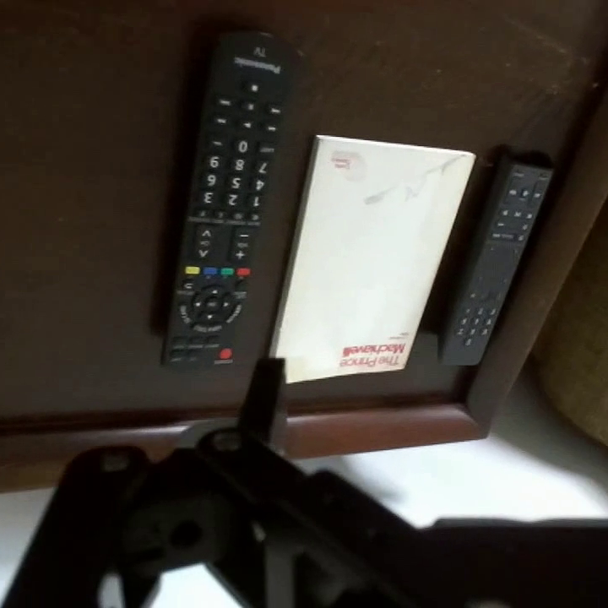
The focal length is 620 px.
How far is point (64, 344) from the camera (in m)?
0.394
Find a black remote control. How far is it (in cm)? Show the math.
Location: (229, 203)
Edge pixels: (188, 193), (261, 207)
Apparent size = √((261 − 188)² + (207 − 193)²) = 74 px
Actual size ≈ 4.3 cm
Depth = focal length × actual size / apparent size = 620 × 4.3 / 74 = 36.0 cm
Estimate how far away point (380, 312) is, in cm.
47.4
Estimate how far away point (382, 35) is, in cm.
36.9
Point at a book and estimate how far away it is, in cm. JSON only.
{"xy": [375, 257], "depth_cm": 44.4}
